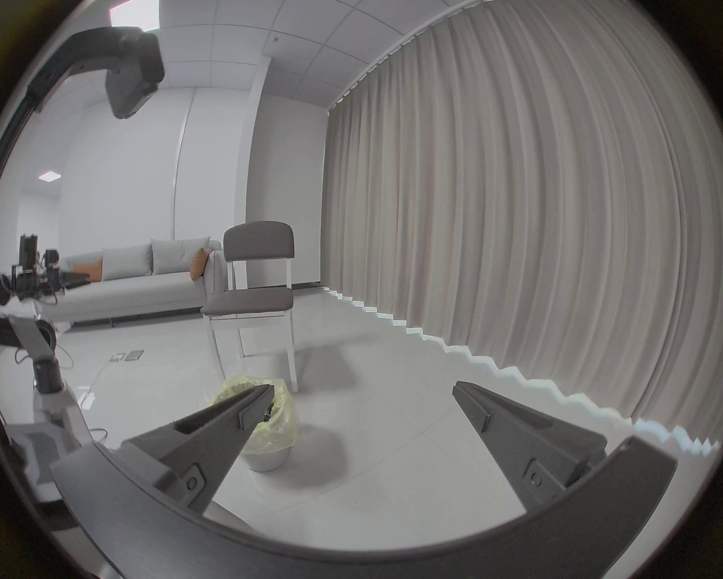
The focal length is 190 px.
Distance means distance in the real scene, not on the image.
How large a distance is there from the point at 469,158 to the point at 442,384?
1.352 meters

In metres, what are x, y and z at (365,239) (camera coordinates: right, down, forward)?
(0.051, -0.535, 2.024)

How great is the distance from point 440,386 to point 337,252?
2.016 metres

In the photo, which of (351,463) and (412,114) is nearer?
(351,463)

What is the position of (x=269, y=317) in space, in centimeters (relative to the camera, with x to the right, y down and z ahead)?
(-37.0, 10.9, 73.9)

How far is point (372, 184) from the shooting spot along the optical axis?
5.949 feet

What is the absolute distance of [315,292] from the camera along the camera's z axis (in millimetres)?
2820

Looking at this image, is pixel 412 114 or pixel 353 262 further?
pixel 353 262

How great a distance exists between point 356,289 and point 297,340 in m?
1.016

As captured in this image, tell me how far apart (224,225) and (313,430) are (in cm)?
245.5

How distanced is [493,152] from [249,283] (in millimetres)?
2871

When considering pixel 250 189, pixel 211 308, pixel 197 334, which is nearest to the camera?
pixel 211 308

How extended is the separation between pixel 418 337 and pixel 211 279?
1.905 metres

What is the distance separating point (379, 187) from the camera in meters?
1.792

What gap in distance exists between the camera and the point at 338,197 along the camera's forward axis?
7.834 ft

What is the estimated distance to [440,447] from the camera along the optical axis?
556 mm

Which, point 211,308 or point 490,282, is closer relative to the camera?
point 211,308

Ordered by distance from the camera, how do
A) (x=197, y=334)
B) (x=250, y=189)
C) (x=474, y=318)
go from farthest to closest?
(x=250, y=189) > (x=197, y=334) > (x=474, y=318)

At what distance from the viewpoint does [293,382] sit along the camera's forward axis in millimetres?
832

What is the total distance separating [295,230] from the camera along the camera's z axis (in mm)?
2649

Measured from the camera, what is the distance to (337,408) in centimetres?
76.3

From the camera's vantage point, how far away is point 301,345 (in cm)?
129.3

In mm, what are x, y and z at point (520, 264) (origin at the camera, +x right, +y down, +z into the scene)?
(841, -136, 846)
